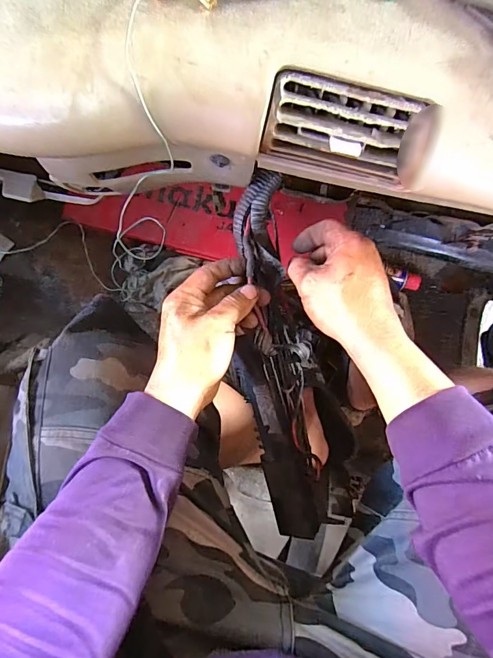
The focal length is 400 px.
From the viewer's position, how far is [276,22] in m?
0.236

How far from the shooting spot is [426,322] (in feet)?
2.734

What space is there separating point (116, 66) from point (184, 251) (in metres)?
0.514

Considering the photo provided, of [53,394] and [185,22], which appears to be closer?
[185,22]

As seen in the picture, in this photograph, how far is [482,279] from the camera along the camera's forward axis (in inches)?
32.42

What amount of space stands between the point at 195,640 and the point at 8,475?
0.216 meters

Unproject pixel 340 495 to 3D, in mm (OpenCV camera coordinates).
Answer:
(153, 271, 661)

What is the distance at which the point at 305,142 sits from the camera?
25.6 centimetres

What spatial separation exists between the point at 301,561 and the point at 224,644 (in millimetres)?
263

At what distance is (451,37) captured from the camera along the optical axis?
244 millimetres

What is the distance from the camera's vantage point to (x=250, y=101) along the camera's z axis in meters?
0.239

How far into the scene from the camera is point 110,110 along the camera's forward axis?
234 mm

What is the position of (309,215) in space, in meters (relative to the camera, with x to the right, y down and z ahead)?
(0.112, -0.202, 0.707)

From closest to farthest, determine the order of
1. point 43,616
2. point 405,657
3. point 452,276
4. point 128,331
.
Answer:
point 43,616 < point 405,657 < point 128,331 < point 452,276

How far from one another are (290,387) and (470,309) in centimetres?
60.0

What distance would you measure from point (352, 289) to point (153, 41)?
22.2 cm

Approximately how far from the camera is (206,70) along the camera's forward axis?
0.766ft

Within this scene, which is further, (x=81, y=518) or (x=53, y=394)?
(x=53, y=394)

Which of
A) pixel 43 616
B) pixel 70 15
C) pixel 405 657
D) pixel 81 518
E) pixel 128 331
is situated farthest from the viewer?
pixel 128 331

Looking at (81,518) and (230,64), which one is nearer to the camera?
(230,64)

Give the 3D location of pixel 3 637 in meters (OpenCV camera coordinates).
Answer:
(-0.153, 0.194, 0.254)

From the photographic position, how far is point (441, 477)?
11.13 inches

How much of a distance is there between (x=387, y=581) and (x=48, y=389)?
348 mm
